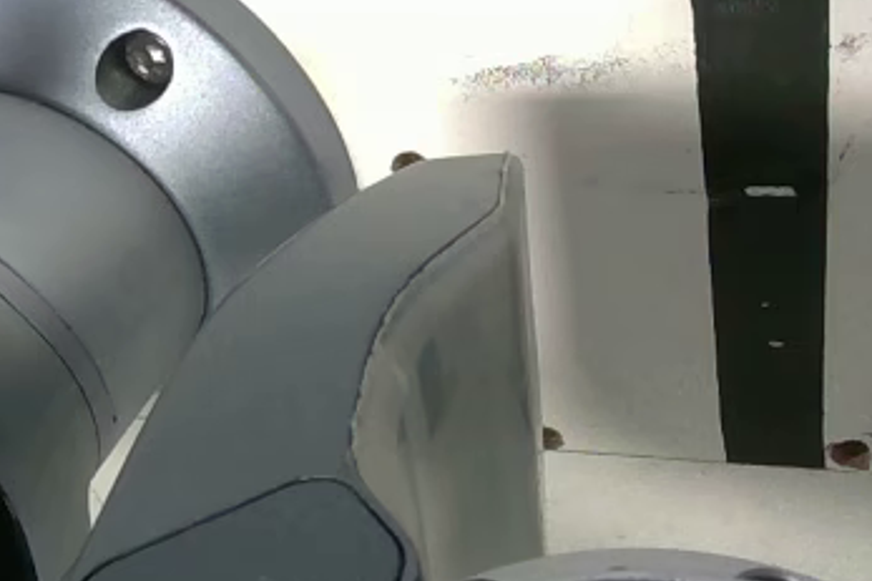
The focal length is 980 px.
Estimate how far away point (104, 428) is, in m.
0.151
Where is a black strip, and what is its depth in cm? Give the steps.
Pixel: (765, 28)
Edge pixels: (698, 59), (828, 57)
Apparent size = sqrt((828 - 698)**2 + (59 - 57)**2) = 130 px
Actual size ~ 1.9 cm
Depth = focal length * actual size / apparent size = 980 * 1.9 / 130 = 14.3 cm
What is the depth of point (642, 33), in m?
0.153
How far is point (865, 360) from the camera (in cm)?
18.2
